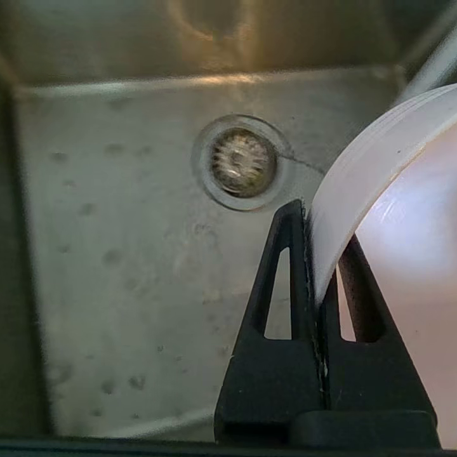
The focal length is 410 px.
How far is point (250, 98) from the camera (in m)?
0.50
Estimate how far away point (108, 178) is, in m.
0.45
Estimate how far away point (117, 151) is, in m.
0.46
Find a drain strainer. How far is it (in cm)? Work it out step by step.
Location: (242, 146)
Opposite edges: (217, 118), (267, 202)
Size in the image = √((267 - 217)² + (202 - 118)²) = 98 px
Actual size ≈ 11.6 cm
Depth = focal length × actual size / size in the image = 410 × 11.6 / 98 = 48.5 cm
